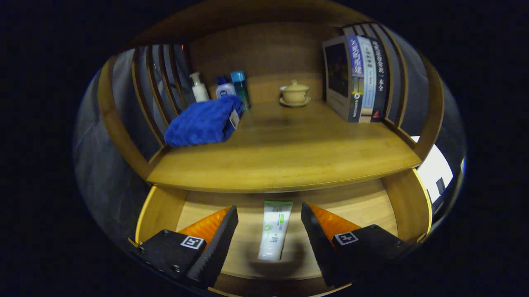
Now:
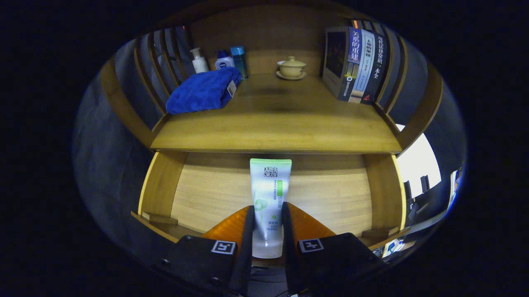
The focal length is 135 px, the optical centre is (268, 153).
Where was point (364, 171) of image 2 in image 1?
[384, 193]
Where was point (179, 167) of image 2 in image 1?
[179, 204]
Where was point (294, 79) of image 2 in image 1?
[299, 106]
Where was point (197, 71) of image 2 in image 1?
[198, 99]
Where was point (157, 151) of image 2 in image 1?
[154, 185]
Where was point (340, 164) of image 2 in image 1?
[359, 192]
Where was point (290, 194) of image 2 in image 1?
hidden
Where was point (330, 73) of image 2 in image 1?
[334, 94]
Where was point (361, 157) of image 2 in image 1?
[380, 179]
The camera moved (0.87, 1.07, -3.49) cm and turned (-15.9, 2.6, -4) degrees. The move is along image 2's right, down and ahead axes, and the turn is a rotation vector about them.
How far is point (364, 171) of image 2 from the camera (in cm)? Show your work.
Same point in image 1: (384, 193)
Lens distortion: too large to triangulate
Estimated depth ~ 30.4 cm
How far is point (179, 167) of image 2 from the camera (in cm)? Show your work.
Same point in image 1: (179, 204)
Lens distortion: too large to triangulate
Estimated depth ~ 32.1 cm
